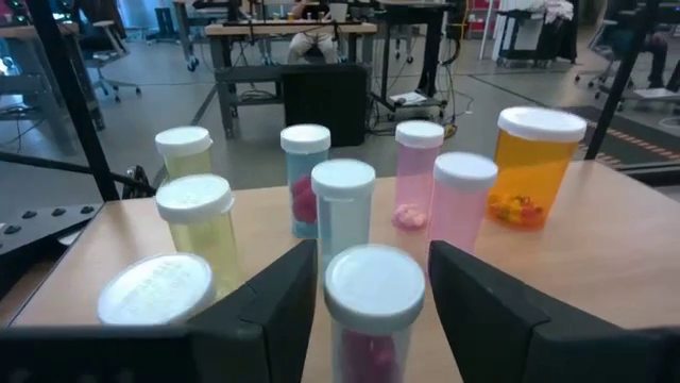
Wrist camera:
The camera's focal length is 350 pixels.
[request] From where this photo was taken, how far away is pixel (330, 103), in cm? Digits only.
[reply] 245.9
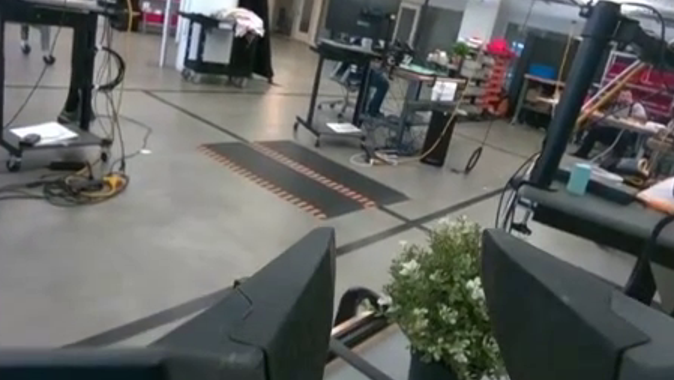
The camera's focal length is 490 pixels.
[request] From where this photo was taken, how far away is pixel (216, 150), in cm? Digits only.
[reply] 371.1
